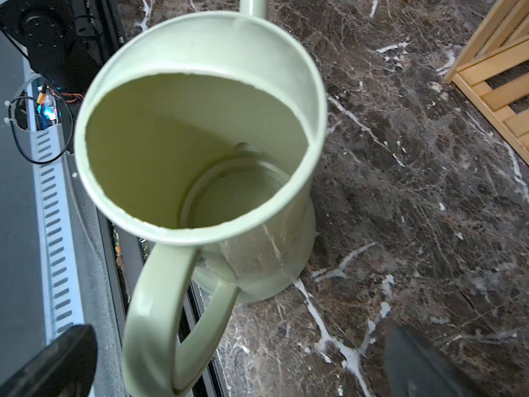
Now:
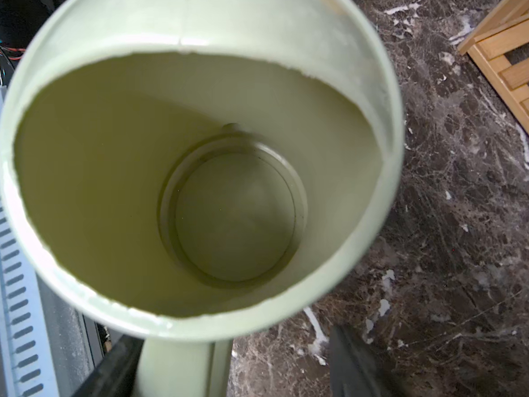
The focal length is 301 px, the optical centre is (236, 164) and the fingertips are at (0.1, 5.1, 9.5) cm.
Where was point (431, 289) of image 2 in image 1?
[429, 293]
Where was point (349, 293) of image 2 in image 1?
[351, 296]
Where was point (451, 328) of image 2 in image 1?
[451, 330]
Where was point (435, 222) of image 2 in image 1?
[430, 231]
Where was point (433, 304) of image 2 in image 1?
[431, 306]
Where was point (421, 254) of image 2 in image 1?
[419, 261]
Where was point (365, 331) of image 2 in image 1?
[368, 331]
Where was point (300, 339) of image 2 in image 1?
[307, 337]
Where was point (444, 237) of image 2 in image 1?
[439, 244]
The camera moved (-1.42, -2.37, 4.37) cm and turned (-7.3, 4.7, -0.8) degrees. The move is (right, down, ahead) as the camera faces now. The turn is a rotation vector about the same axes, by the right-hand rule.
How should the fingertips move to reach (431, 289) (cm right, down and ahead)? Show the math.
Same point in image 1: (429, 293)
Lens distortion: small
Corrected for the turn = (429, 293) rotated by (7.3, -4.7, 0.8) degrees = (387, 247)
Disparity in x = 387 - 431 = -44 px
Pixels from centre = 387 - 236 = 151 px
Depth = (focal length × move right - pixels from centre × move ahead) / disparity = (301 × (-1.42) - 151 × 4.37) / (-44) = (-427.42 - 659.87) / (-44) = -1087.29 / (-44) = 24.7 cm
Right of the camera ≈ 16.0 cm
Down from the camera ≈ 9.6 cm
From the fingertips = (right, down, depth) - fingertips = (16.0, 9.6, 24.7) - (0.1, 5.1, 9.5) = (15.9, 4.5, 15.2) cm
Would closing now pinch that exact spot? no
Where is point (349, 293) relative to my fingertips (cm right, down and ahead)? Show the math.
Same point in image 1: (351, 296)
Lens distortion: small
Corrected for the turn = (351, 296) rotated by (7.3, -4.7, 0.8) degrees = (318, 251)
Disparity in y = 251 - 293 = -42 px
Pixels from centre = 251 - 164 = 87 px
Depth = (focal length × move down - pixels from centre × move ahead) / disparity = (301 × (-2.37) - 87 × 4.37) / (-42) = (-713.37 - 380.19) / (-42) = -1093.56 / (-42) = 26.0 cm
Right of the camera ≈ 9.8 cm
Down from the camera ≈ 10.3 cm
From the fingertips = (right, down, depth) - fingertips = (9.8, 10.3, 26.0) - (0.1, 5.1, 9.5) = (9.7, 5.2, 16.5) cm
Would closing now pinch that exact spot? no
